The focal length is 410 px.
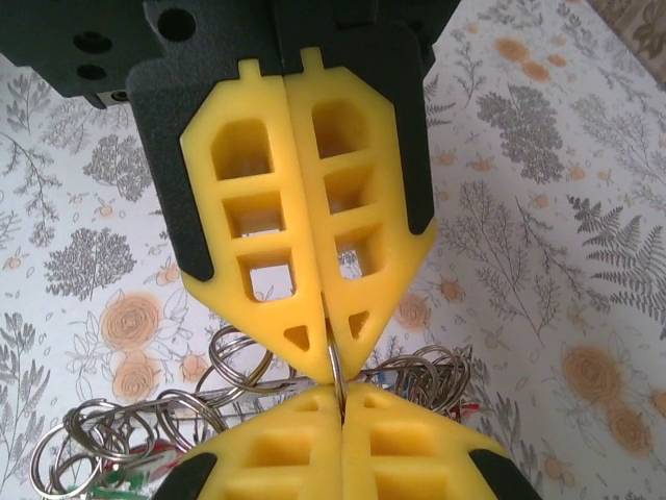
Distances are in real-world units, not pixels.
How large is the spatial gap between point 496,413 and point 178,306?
239mm

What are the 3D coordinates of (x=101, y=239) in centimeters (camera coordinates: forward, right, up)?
(31.2, -18.1, 0.8)

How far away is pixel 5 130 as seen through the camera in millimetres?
348

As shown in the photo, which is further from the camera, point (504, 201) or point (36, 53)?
point (504, 201)

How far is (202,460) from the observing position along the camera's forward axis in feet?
0.201

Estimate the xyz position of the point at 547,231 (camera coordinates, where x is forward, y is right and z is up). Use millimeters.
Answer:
(358, 188, 16)

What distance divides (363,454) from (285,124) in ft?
0.187

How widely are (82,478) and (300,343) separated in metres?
0.241

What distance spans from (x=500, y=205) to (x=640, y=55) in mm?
348

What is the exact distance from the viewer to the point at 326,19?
2.83 inches

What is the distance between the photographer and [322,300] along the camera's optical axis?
8.3cm

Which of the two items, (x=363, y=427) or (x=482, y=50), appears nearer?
(x=363, y=427)

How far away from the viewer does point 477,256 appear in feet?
1.113

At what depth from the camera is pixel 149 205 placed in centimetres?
32.9

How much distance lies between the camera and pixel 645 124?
0.436 metres

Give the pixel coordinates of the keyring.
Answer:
(336, 372)

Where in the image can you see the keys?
[109,449]

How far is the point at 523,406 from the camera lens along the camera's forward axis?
11.30 inches
